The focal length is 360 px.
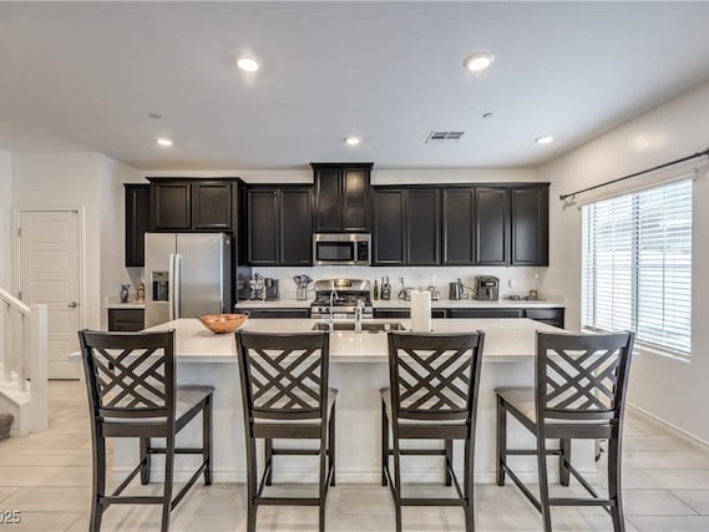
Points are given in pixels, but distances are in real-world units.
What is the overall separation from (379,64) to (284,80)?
674 millimetres

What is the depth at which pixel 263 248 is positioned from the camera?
470cm

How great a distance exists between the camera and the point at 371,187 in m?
4.68

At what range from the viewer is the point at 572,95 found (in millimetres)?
2751

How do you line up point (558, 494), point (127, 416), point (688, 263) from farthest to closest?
1. point (688, 263)
2. point (558, 494)
3. point (127, 416)

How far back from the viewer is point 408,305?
14.4 ft

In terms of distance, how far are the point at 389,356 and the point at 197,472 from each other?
1341 mm

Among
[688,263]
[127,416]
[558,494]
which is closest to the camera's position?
[127,416]

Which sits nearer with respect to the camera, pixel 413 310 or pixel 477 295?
pixel 413 310

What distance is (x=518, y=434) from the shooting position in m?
2.29

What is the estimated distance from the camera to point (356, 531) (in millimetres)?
1857

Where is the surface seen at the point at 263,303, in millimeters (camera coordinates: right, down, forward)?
(-1153, 473, 4477)

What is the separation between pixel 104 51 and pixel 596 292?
477 cm

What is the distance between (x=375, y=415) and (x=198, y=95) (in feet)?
8.65

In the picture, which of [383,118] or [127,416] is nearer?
[127,416]

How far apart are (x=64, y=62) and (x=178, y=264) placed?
7.31 feet

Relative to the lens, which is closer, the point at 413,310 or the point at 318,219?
the point at 413,310

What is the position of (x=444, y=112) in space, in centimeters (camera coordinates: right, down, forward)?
(75, -129, 302)

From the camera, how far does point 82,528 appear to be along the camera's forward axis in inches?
73.5

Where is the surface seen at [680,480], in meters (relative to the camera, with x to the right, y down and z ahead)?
(2.09, 1.37, 2.32)

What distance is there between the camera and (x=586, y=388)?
179 centimetres

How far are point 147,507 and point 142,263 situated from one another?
334cm

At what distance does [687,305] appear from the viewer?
9.20ft
